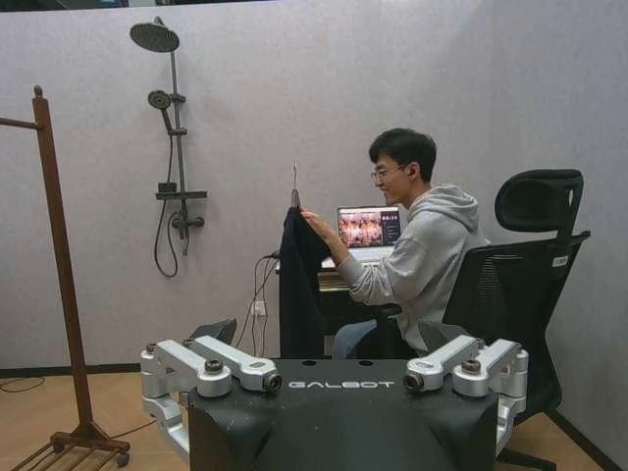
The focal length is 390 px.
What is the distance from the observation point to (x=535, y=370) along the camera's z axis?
1224 millimetres

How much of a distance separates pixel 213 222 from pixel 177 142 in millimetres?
510

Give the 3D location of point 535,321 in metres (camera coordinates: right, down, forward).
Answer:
(0.693, 0.258, 1.184)

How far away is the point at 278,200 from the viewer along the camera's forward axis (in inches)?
90.79

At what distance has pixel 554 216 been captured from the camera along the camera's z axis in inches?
39.09

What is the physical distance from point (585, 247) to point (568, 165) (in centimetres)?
35.0

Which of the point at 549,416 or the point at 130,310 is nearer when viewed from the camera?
the point at 549,416

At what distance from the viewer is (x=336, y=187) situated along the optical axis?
229.4 centimetres

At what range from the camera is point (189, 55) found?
2.203 meters

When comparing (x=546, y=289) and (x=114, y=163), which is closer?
(x=546, y=289)

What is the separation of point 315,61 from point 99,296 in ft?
6.374

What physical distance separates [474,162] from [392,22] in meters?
0.931

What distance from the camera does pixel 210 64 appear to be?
2.208 meters

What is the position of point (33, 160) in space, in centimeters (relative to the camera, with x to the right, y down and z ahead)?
(-166.7, -46.7, 228.5)

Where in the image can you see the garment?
(298, 285)

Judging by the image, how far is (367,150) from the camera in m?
2.229

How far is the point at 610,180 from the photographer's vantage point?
4.479 ft
